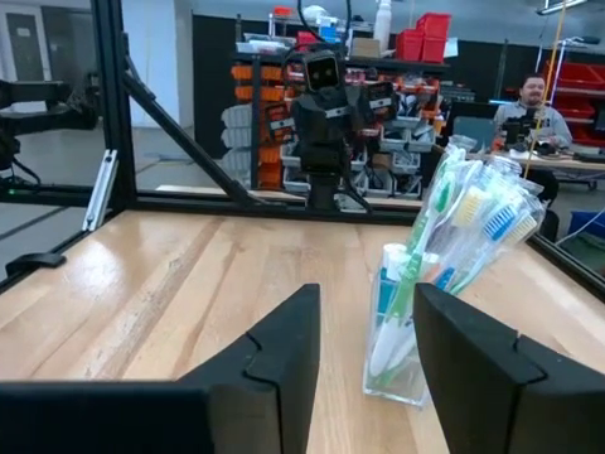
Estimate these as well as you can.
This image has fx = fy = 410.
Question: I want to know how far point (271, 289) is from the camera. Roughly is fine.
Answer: 504 mm

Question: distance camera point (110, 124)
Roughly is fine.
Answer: 703 mm

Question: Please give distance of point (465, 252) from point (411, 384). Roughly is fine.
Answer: 127 mm

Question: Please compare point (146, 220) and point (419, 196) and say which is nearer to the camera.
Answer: point (146, 220)

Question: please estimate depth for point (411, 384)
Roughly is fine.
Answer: 342 mm

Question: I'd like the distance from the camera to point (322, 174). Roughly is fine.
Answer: 733 mm

